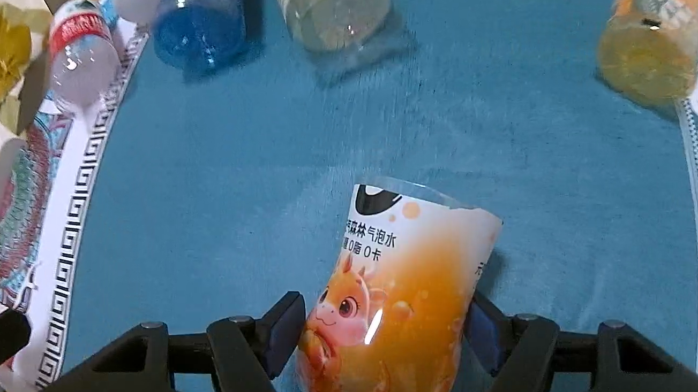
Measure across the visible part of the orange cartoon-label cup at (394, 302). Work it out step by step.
Real size: about 4.3 cm
Edge pixels: (327, 282), (464, 324)
Size in the image = sqrt((464 - 327)^2 + (324 - 282)^2) = 143 px
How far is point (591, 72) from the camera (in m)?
0.198
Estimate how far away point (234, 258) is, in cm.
20.4
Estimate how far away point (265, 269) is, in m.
0.199
